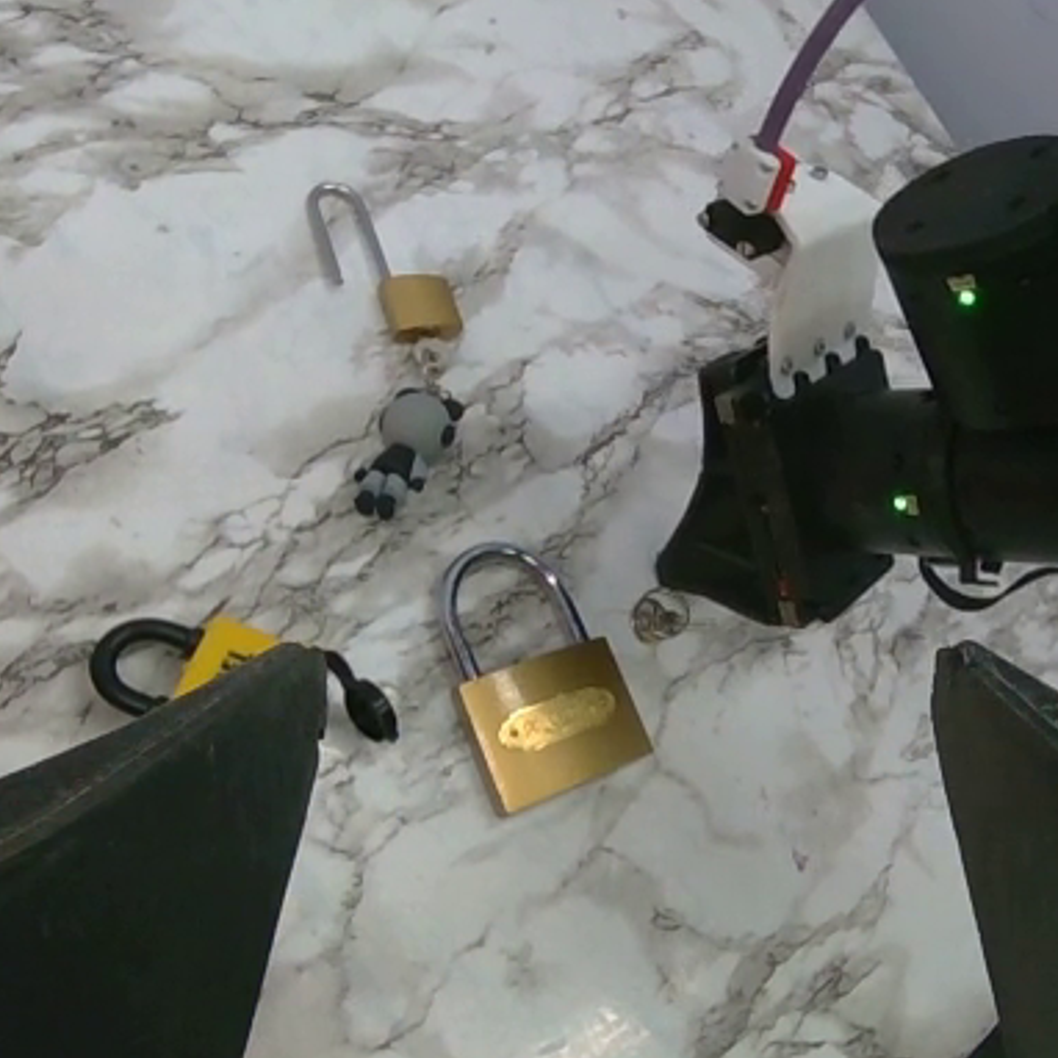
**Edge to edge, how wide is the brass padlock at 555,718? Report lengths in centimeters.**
Around 5.9 centimeters, I'd say.

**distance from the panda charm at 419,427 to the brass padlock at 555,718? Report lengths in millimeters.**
roughly 123 millimeters

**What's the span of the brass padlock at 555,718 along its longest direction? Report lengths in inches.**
4.0 inches end to end.

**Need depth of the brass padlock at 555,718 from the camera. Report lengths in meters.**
The camera is 0.404 meters from the brass padlock at 555,718.

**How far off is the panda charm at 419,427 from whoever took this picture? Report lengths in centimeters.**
It's roughly 41.9 centimeters from the lens.

